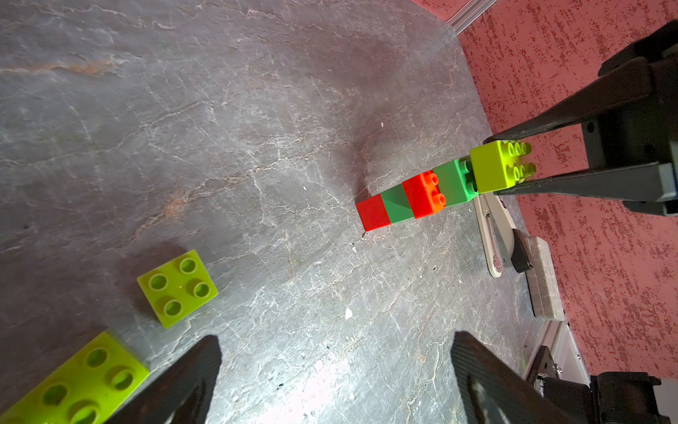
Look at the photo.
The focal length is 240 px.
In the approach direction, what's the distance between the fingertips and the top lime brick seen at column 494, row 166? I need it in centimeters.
about 9.9cm
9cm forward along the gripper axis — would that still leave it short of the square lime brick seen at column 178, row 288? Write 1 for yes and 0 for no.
0
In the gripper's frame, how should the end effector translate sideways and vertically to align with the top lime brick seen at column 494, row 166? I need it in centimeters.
11.0cm right, 3.8cm up
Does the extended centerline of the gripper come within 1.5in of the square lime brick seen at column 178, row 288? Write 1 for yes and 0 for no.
0
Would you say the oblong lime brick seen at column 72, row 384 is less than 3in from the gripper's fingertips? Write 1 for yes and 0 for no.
0
